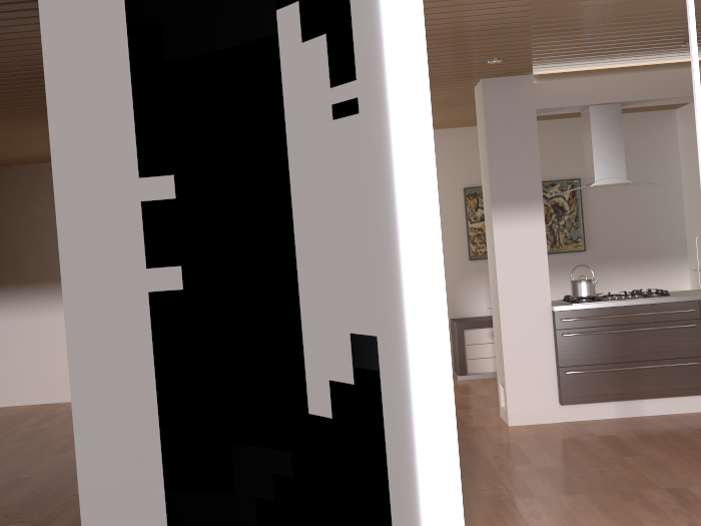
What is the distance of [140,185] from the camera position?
3472mm

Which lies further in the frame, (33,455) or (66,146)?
(33,455)

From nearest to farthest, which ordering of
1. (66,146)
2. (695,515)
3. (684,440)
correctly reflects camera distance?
(66,146), (695,515), (684,440)

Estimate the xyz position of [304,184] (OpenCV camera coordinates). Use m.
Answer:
(-0.18, -0.31, 3.47)

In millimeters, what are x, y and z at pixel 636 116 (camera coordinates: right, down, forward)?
(3132, -1604, 9827)

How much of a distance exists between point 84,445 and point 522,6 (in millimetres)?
3165

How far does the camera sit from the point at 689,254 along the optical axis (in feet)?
32.1

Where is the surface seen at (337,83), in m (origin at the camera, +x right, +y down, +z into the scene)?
(-0.05, -0.70, 3.46)

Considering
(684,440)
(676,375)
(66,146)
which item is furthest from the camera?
(676,375)

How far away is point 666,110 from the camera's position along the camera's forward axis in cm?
982

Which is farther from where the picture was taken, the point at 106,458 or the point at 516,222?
the point at 516,222

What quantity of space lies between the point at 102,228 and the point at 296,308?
2.72 ft

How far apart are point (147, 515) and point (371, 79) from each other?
1926 mm

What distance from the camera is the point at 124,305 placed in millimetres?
3482

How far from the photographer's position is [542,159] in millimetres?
9838

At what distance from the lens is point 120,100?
11.4 feet

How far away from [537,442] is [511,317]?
3.39 feet

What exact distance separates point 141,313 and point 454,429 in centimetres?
131

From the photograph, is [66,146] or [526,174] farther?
[526,174]

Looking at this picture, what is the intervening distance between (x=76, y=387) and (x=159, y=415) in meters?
0.35

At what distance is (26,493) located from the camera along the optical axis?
5953 mm

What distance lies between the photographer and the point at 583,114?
7.15 metres

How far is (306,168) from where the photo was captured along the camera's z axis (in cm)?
347
